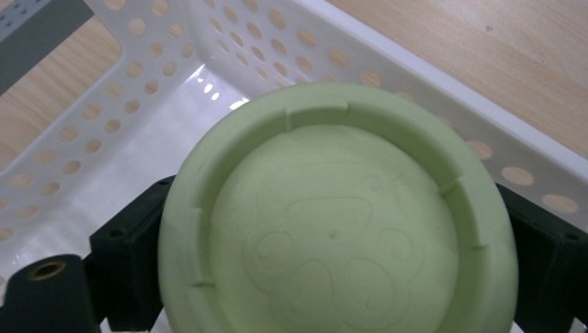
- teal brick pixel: not visible
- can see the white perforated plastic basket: yes
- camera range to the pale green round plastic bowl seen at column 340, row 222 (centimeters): 7.2
